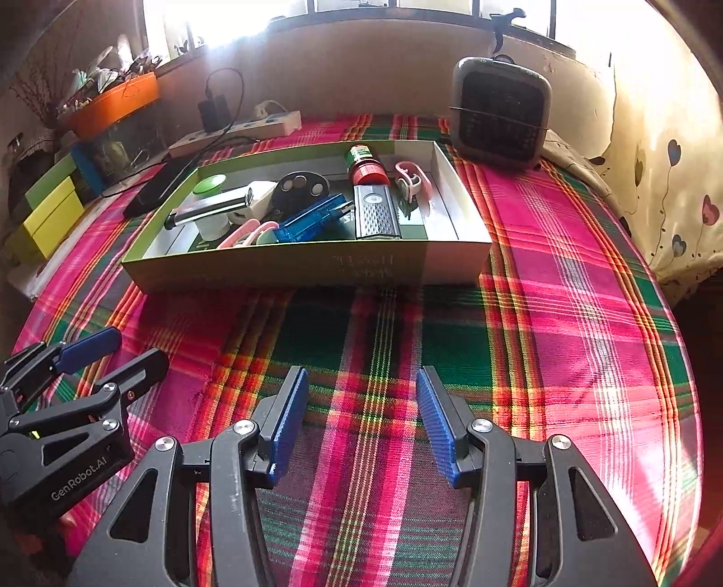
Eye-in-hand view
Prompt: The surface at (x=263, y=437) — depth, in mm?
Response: 73 millimeters

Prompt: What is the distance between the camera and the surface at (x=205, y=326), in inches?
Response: 6.0 inches

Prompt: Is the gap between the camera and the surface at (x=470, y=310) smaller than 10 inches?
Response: yes

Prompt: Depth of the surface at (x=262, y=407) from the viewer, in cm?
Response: 8.9 centimeters

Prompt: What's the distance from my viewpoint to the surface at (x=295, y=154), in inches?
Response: 8.8 inches

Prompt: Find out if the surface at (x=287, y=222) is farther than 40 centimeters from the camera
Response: no

